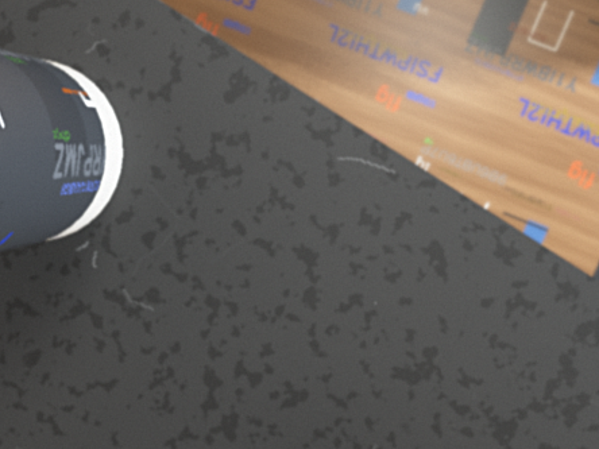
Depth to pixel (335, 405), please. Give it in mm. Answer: Around 282 mm.
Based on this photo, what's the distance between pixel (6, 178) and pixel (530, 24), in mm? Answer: Around 892 mm.
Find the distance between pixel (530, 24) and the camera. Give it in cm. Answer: Around 101.7 cm.
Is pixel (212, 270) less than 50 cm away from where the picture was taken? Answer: Yes.
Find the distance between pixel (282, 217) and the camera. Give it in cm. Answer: Around 28.0 cm.
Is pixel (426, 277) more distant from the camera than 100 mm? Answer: Yes.
